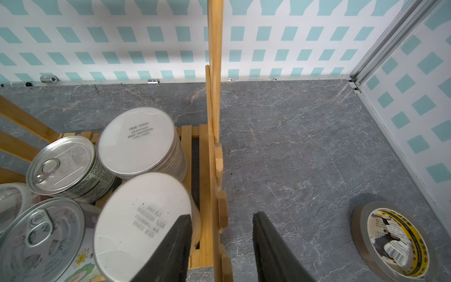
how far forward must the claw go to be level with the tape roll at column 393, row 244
It's 81 mm.
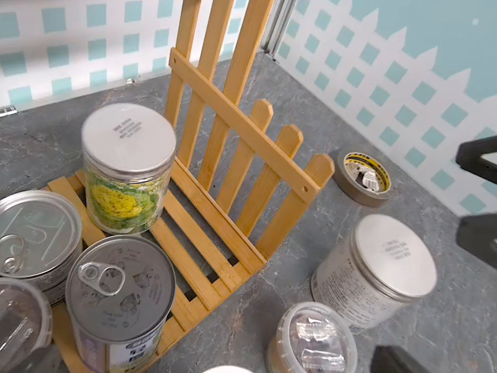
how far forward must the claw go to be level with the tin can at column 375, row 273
It's 170 mm.
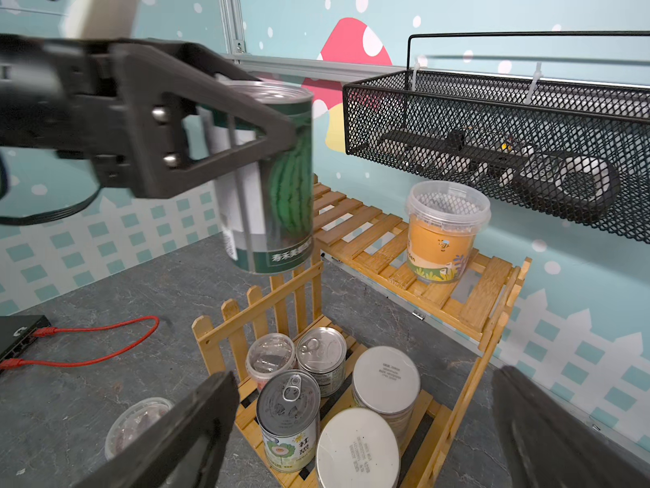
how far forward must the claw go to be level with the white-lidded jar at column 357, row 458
It's 89 mm.
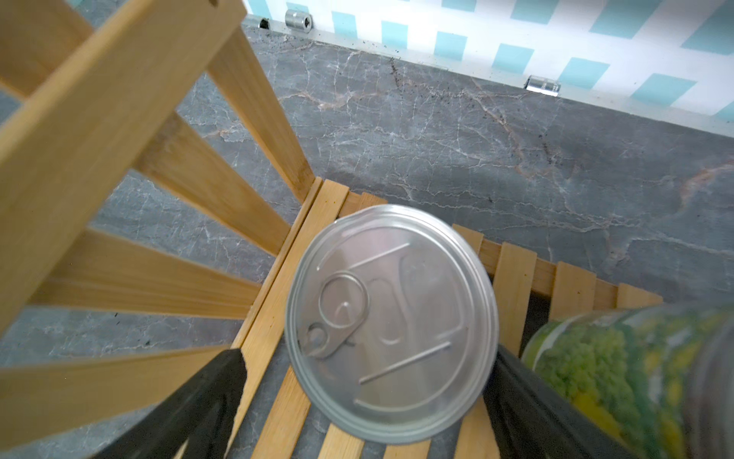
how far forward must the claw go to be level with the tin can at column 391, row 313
It's 8 mm.
